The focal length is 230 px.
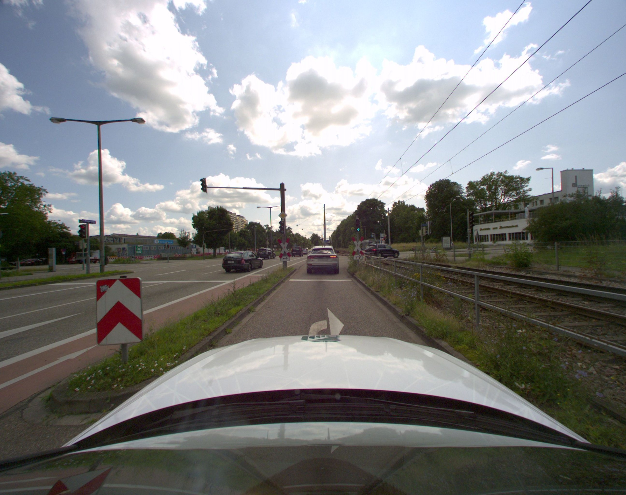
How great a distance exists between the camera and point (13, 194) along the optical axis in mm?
41584

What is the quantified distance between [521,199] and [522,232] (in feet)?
186

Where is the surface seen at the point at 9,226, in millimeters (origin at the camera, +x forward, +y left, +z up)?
(42418, 55719, 3482)

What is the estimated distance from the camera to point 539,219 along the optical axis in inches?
649

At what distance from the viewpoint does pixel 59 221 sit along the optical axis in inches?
1850

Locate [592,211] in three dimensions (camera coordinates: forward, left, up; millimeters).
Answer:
(14329, -16822, 2072)

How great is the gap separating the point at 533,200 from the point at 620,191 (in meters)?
66.9

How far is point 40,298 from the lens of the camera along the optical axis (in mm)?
7846

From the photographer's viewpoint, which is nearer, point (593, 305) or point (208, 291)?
point (593, 305)

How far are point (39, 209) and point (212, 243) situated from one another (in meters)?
33.7

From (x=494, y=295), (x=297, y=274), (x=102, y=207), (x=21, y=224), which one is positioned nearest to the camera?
(x=494, y=295)

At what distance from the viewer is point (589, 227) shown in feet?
48.1

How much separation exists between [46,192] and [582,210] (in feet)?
251

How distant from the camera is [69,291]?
9225 millimetres

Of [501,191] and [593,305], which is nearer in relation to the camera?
[593,305]

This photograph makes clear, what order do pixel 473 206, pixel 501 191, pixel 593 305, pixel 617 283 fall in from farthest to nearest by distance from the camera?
pixel 501 191
pixel 473 206
pixel 617 283
pixel 593 305

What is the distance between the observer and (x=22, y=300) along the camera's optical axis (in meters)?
7.62

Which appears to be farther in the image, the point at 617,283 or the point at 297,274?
the point at 297,274

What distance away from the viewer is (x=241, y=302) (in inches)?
233

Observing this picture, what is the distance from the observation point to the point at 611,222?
15.4 meters

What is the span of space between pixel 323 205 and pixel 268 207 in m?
11.7

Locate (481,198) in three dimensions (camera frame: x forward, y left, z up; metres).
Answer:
(61.03, -42.79, 12.35)

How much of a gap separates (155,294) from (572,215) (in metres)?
23.0
